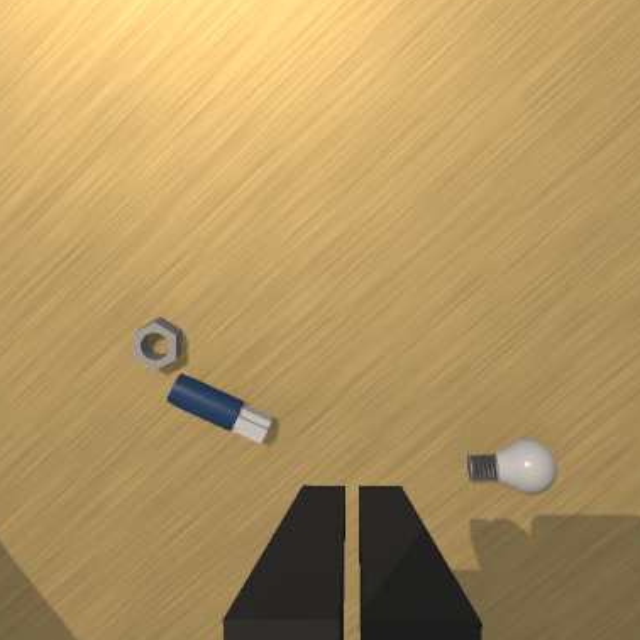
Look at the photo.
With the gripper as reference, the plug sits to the left.
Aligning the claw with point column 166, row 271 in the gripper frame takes 8.3 cm left and 0.9 cm up.
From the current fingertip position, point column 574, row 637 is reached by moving 10.8 cm right, 16.9 cm down and 19.0 cm forward.
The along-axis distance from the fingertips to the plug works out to 17.7 cm.
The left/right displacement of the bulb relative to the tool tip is 7.1 cm right.
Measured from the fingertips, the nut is 20.8 cm away.
